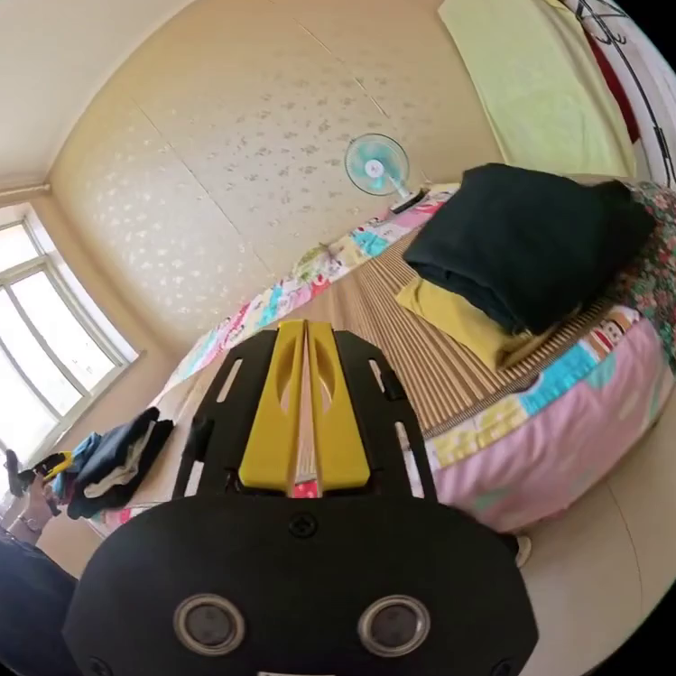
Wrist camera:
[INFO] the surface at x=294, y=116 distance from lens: 131.0 cm
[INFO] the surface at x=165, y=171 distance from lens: 141.6 cm
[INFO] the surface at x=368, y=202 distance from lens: 164.1 cm
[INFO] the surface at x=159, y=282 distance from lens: 190.6 cm
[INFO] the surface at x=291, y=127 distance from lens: 135.1 cm
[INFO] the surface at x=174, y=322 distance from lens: 211.3 cm
